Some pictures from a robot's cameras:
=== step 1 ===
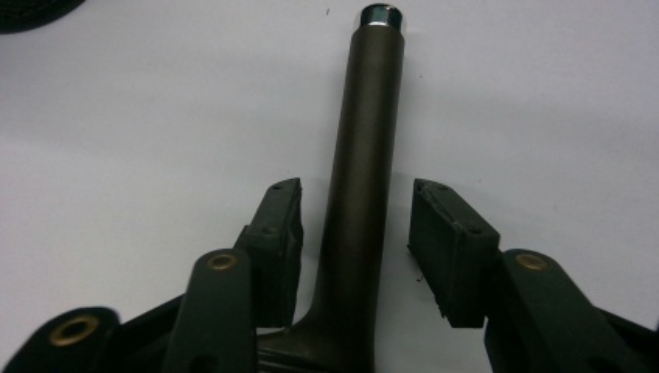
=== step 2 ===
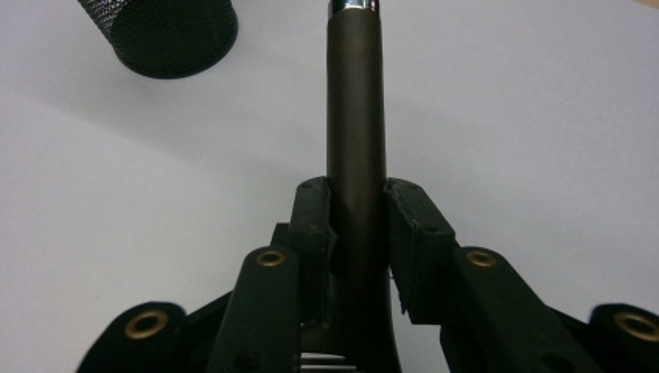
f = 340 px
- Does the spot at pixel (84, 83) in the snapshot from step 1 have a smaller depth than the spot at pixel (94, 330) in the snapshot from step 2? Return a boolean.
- true
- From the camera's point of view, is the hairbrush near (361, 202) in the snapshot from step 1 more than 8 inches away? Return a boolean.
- false
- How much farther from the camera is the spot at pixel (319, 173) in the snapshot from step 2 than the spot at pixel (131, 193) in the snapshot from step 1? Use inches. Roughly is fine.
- 3 inches
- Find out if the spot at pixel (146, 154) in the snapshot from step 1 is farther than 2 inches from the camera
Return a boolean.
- true
